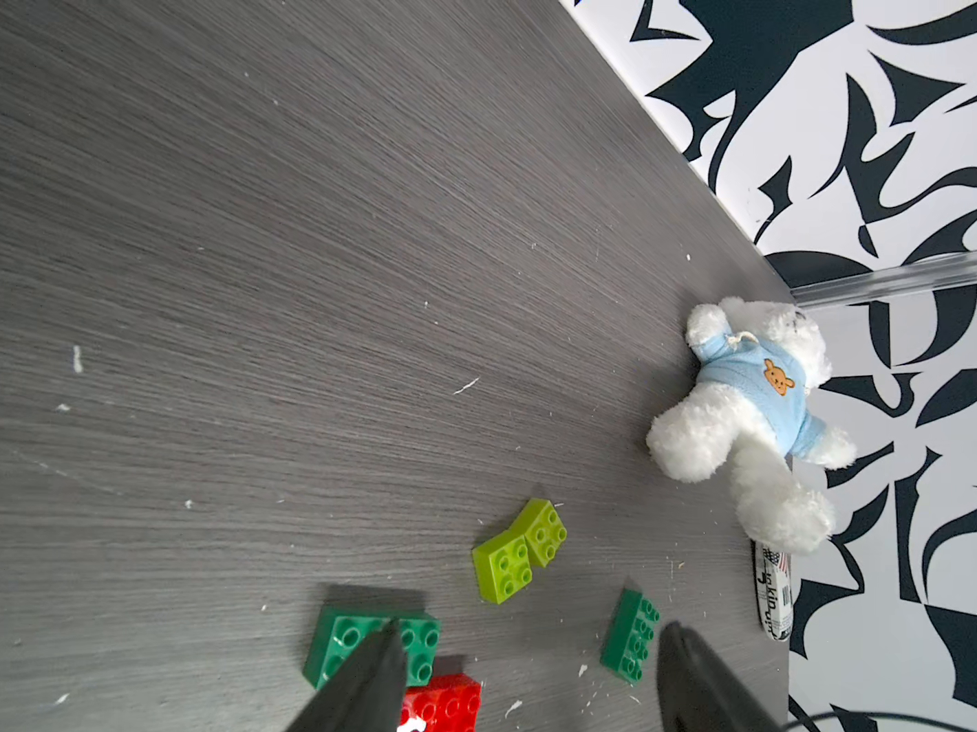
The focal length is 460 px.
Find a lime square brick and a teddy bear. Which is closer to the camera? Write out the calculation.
Lime square brick: at (503, 571), depth ≈ 29.5 cm
Teddy bear: at (742, 416), depth ≈ 46.5 cm
Comparison: 29.5 < 46.5
Closer to the camera: lime square brick
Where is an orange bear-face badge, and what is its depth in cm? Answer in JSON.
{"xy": [774, 373], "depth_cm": 48.5}
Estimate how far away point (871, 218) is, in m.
0.665
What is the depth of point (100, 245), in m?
0.186
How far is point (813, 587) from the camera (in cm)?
76.0
